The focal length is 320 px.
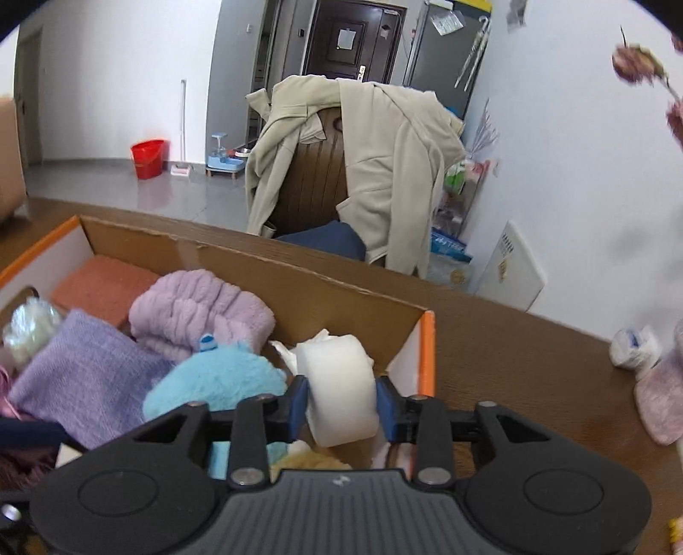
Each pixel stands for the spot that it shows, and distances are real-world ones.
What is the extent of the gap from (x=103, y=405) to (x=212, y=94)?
2.690 metres

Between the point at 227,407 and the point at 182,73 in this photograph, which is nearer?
the point at 227,407

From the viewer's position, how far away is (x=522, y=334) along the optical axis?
0.316 metres

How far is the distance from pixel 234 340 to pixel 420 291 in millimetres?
210

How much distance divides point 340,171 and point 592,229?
654mm

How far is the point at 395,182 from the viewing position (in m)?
0.719

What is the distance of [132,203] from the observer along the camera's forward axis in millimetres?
1853

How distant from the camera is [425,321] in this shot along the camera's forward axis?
19.2cm

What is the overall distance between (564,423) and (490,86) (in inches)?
83.28

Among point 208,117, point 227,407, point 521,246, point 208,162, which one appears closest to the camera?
point 227,407

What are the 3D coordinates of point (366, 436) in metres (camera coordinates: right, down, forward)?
(0.011, 0.060, 0.142)

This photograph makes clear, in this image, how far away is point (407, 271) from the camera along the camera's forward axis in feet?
2.709

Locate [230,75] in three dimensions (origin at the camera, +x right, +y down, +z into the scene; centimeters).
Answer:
(-97.0, -199.9, 206.1)

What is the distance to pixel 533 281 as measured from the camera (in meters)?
0.812

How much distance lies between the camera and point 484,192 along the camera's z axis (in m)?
1.420

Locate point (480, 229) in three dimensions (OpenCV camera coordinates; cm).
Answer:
(65.1, -37.4, 138.4)

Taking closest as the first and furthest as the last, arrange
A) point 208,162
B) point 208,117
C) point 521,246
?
point 521,246, point 208,117, point 208,162

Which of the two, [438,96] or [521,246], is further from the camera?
[438,96]

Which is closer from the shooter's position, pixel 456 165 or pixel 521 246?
pixel 521 246

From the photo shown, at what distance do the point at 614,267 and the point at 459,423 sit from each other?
664 mm

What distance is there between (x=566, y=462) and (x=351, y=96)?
2.727 feet

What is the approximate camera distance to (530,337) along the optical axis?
315mm

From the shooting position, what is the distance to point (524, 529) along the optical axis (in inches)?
1.38
